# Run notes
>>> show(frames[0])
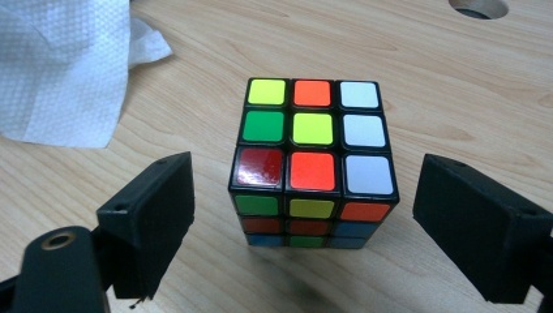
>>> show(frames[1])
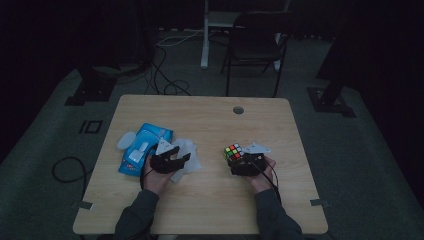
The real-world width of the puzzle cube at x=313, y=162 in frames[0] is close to 54 mm.
